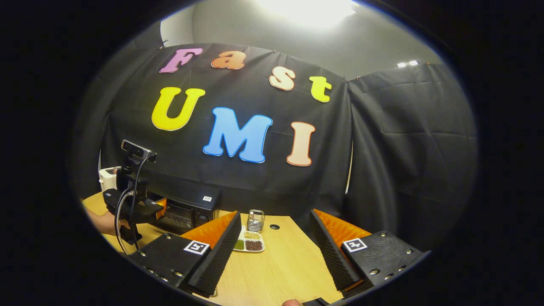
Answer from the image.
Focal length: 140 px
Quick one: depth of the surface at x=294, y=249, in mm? 413 millimetres
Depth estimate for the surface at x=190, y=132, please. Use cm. 61 centimetres
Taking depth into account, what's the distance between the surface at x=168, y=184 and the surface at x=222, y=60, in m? 0.90 metres
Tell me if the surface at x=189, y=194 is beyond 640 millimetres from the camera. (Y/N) N
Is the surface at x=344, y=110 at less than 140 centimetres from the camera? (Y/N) Y
